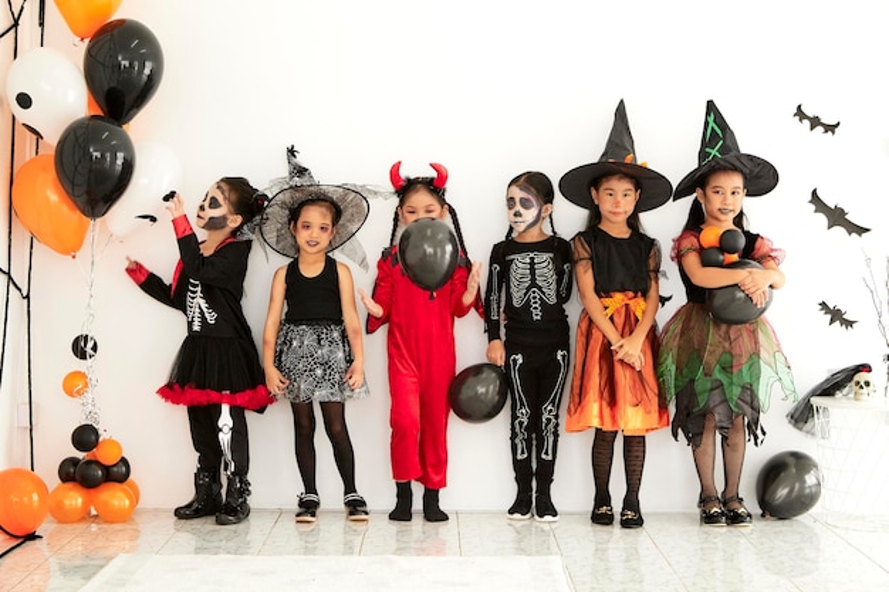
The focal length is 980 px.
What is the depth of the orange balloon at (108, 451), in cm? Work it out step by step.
Edge pixels: (93, 452), (123, 452)
Actual span ≈ 10.9 cm
Span in pixels = 123 − 93 = 30 px
Depth = focal length × actual span ÷ span in pixels = 980 × 10.9 ÷ 30 = 356.1 cm
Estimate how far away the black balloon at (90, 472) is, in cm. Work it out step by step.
Edge pixels: (74, 474), (106, 474)
Actual span ≈ 11.8 cm
Span in pixels = 106 − 74 = 32 px
Depth = focal length × actual span ÷ span in pixels = 980 × 11.8 ÷ 32 = 361.4 cm
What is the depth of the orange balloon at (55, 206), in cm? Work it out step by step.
Edge pixels: (22, 164), (74, 256)
Actual span ≈ 37.6 cm
Span in pixels = √((74 − 22)² + (256 − 164)²) = 106 px
Depth = focal length × actual span ÷ span in pixels = 980 × 37.6 ÷ 106 = 347.6 cm
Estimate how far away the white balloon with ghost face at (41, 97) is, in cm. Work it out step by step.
Edge pixels: (14, 60), (74, 121)
Actual span ≈ 29.8 cm
Span in pixels = √((74 − 14)² + (121 − 60)²) = 86 px
Depth = focal length × actual span ÷ span in pixels = 980 × 29.8 ÷ 86 = 339.6 cm
